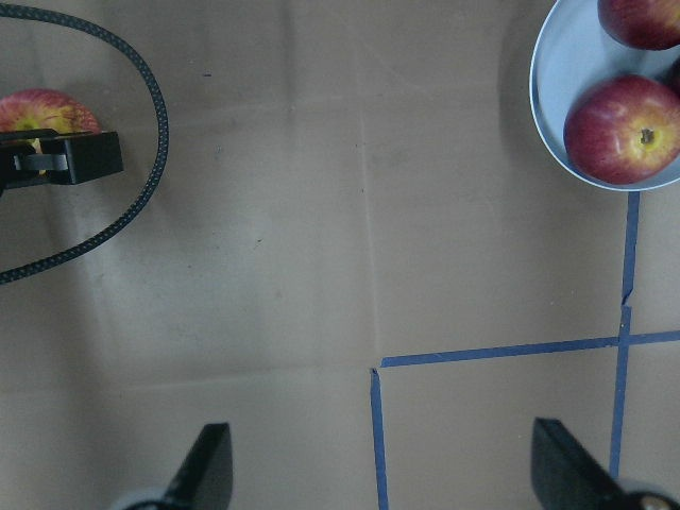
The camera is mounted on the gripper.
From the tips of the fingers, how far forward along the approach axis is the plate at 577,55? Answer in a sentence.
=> Only counting the approach direction, the plate at 577,55 is forward of the fingertip plane by 24.8 cm.
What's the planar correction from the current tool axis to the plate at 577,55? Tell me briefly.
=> It's 17.4 cm right and 19.5 cm up.
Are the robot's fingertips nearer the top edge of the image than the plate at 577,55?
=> No.
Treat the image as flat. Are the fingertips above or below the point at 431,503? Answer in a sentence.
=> In the image, the fingertips are above the point at 431,503.
